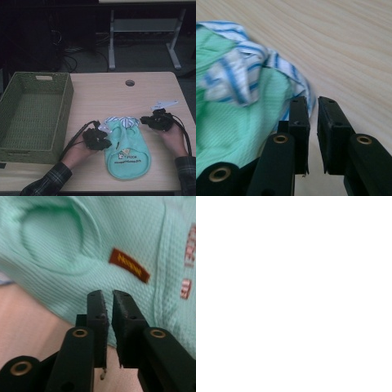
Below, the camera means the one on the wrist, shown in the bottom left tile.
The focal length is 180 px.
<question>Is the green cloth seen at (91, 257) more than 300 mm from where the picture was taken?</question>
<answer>No</answer>
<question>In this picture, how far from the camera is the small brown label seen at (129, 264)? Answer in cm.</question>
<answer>Roughly 11.5 cm</answer>
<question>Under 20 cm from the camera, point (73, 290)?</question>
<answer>Yes</answer>
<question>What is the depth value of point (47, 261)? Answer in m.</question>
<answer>Roughly 0.110 m</answer>
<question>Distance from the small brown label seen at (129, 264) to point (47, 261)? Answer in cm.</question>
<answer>Roughly 5.2 cm</answer>
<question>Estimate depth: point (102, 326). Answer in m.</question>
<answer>Roughly 0.076 m</answer>
